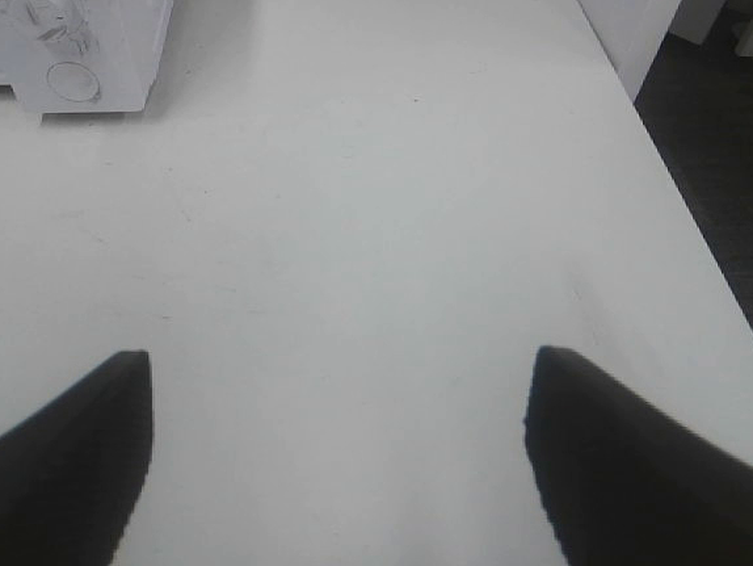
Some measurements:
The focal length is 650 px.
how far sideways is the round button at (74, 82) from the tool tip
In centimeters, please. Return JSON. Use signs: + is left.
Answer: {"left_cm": 18.8}
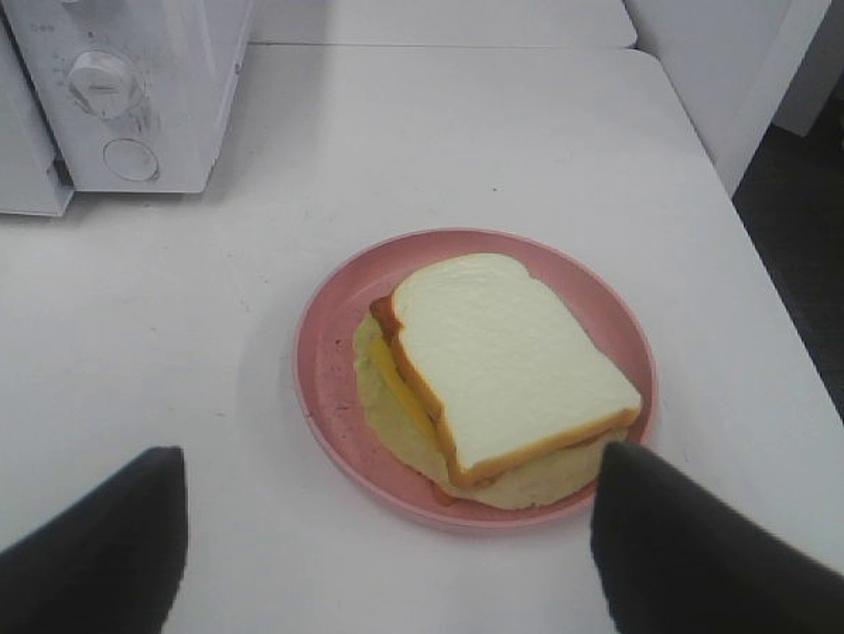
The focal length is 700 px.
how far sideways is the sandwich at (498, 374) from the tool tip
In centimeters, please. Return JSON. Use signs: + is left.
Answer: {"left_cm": -6.1}
